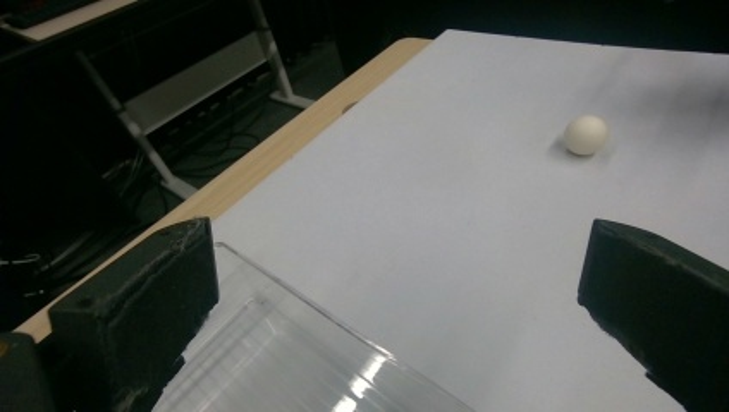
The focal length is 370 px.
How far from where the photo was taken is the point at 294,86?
7.123ft

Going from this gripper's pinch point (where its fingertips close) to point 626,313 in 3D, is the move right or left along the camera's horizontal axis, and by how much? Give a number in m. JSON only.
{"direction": "right", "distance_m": 0.039}

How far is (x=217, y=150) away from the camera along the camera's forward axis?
6.074 feet

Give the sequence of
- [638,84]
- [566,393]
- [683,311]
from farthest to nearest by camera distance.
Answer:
1. [638,84]
2. [566,393]
3. [683,311]

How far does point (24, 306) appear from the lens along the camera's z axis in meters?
1.113

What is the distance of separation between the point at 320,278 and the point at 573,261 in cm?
21.5

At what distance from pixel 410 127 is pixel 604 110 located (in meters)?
0.227

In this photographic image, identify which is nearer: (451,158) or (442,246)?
(442,246)

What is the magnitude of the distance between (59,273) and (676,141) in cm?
164.9

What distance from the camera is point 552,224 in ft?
1.093

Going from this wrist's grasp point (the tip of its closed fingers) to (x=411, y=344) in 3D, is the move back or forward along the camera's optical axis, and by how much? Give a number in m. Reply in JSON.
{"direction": "forward", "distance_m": 0.168}

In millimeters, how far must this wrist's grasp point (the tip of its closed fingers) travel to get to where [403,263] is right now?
228

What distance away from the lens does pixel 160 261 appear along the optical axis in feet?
0.209

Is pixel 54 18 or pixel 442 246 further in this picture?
pixel 54 18

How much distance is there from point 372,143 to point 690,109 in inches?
14.02

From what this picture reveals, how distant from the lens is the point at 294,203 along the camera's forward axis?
1.382 feet

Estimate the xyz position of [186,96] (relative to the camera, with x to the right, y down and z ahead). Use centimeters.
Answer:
(-84.9, -52.4, 178.6)

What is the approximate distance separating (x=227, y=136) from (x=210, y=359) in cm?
178.6

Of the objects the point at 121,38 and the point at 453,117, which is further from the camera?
the point at 121,38

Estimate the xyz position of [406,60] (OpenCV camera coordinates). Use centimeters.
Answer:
(7.9, -26.0, 66.7)

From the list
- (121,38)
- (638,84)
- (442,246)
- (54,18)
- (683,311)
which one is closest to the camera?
(683,311)

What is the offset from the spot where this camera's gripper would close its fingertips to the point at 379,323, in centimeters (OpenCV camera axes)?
(0.2, 8.8, 18.5)

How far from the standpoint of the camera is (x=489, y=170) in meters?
0.398

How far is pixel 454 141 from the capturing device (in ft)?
1.455

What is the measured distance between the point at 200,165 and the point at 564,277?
177.4cm

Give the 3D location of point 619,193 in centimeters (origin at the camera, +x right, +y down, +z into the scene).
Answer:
(23.9, -1.1, 34.3)

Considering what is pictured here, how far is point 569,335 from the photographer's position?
26.3 cm
